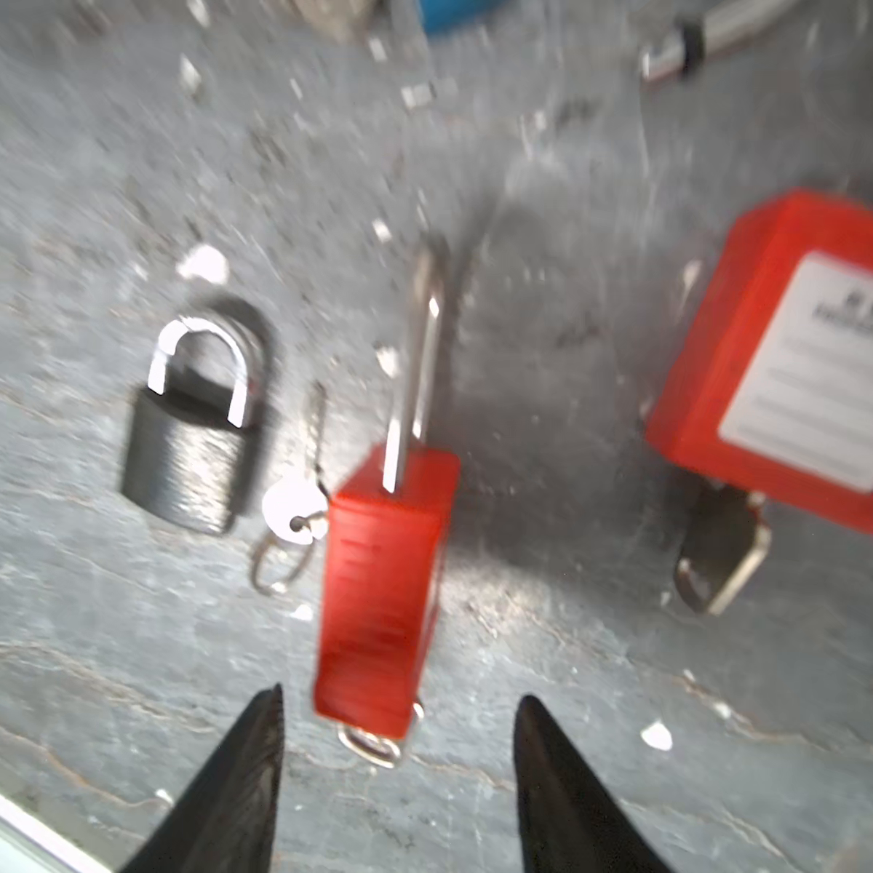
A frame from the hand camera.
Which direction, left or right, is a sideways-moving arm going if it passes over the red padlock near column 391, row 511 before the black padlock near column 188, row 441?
left
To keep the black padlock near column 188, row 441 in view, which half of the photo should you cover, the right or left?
right
